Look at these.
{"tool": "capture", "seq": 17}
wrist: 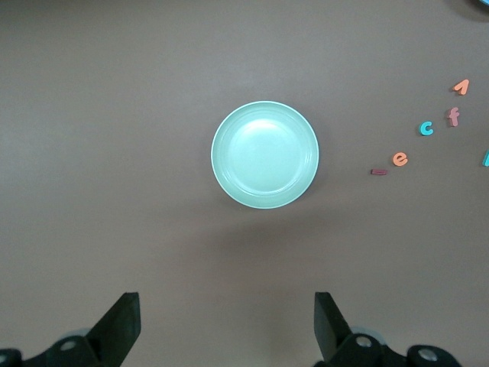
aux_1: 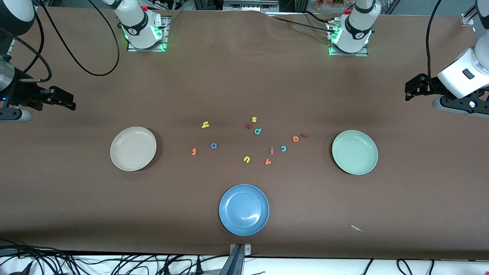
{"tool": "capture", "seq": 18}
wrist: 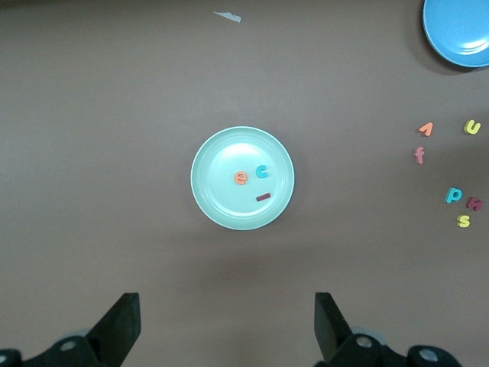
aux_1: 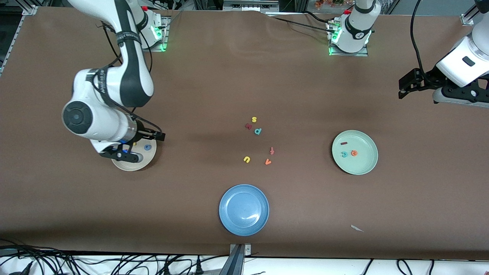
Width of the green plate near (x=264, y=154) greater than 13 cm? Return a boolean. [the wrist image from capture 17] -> true
